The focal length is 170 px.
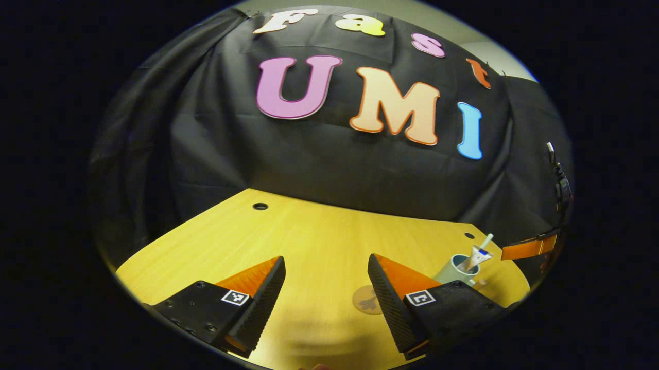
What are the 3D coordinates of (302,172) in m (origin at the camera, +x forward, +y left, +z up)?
(0.586, 0.096, 0.067)

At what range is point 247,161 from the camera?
581 millimetres

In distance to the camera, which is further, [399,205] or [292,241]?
[399,205]

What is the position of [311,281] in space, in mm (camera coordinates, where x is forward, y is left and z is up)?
(269, 35, -202)

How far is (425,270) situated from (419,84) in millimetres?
679

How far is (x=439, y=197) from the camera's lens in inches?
22.45

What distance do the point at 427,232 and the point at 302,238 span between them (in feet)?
1.45

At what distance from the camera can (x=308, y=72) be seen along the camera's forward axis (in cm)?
43.1

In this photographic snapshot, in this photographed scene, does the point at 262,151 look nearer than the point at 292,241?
No

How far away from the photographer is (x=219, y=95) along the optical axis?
443 millimetres

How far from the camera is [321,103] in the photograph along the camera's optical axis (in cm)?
47.7

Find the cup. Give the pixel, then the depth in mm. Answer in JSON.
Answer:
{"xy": [453, 269], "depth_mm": 201}

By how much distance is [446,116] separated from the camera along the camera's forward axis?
1.469 ft

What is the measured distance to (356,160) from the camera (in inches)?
21.79

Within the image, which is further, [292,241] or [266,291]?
[292,241]

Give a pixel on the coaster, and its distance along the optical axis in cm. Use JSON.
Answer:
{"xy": [365, 299], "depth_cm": 23.5}

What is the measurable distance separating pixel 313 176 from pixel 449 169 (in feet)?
1.76

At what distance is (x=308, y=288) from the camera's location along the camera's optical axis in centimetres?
25.1

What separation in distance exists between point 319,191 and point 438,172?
1.545 ft
